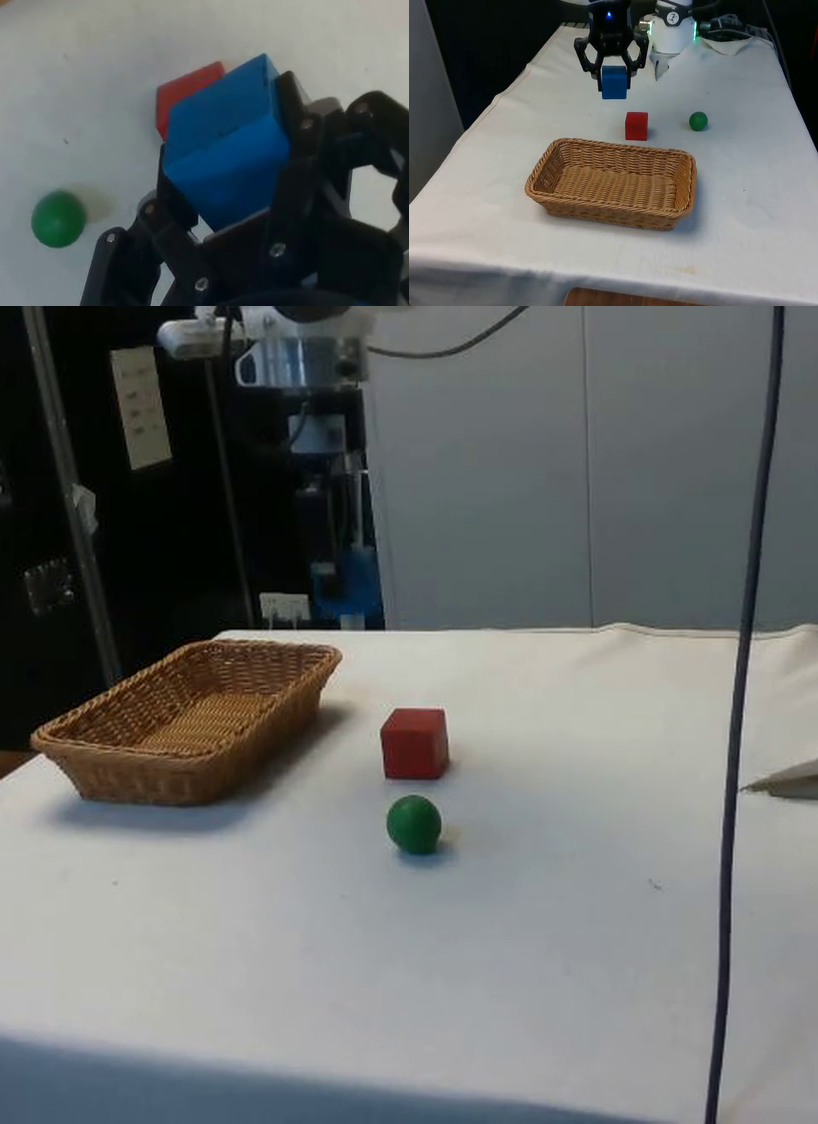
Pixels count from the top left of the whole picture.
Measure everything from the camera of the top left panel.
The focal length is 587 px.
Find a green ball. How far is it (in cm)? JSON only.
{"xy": [57, 218], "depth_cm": 45.6}
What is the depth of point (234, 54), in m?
0.401
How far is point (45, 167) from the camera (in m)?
0.467
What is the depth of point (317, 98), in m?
0.422
